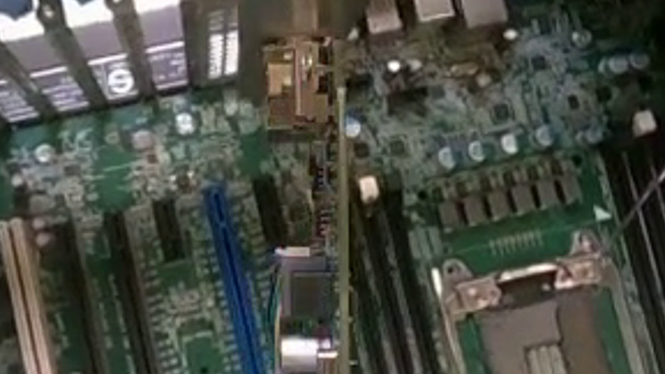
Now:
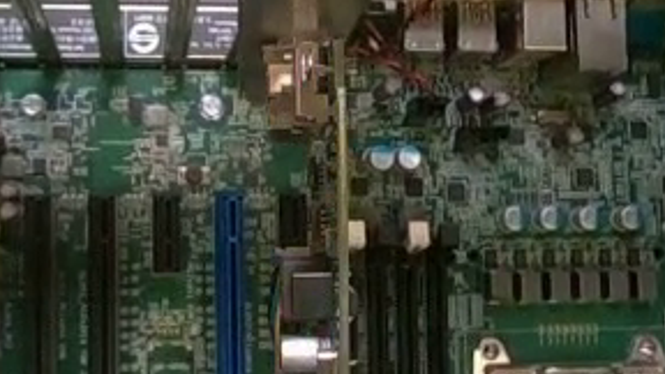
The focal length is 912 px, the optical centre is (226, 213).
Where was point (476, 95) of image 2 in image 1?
[394, 66]
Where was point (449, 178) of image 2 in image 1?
[389, 138]
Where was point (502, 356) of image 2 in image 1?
[464, 272]
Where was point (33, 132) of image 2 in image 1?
[49, 174]
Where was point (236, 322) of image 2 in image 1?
[240, 289]
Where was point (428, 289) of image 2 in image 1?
[391, 231]
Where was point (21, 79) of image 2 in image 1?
[32, 135]
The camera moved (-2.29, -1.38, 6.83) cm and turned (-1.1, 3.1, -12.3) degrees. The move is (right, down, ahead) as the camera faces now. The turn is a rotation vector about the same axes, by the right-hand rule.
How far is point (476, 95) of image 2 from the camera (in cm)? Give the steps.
In image 1: (394, 66)
Lens distortion: small
Corrected for the turn = (394, 66) rotated by (1.1, -3.1, 12.3) degrees = (373, 83)
Parallax in x = 373 - 476 = -103 px
Pixels from centre = 373 - 226 = 147 px
Depth = (focal length * move right - pixels from centre * move ahead) / parallax = (912 * (-2.29) - 147 * 6.83) / (-103) = (-2088.48 - 1004.01) / (-103) = -3092.49 / (-103) = 30.0 cm
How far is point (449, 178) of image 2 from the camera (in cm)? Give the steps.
In image 1: (389, 138)
Lens distortion: small
Corrected for the turn = (389, 138) rotated by (1.1, -3.1, 12.3) degrees = (353, 152)
Parallax in x = 353 - 449 = -96 px
Pixels from centre = 353 - 226 = 127 px
Depth = (focal length * move right - pixels from centre * move ahead) / parallax = (912 * (-2.29) - 127 * 6.83) / (-96) = (-2088.48 - 867.41) / (-96) = -2955.89 / (-96) = 30.8 cm
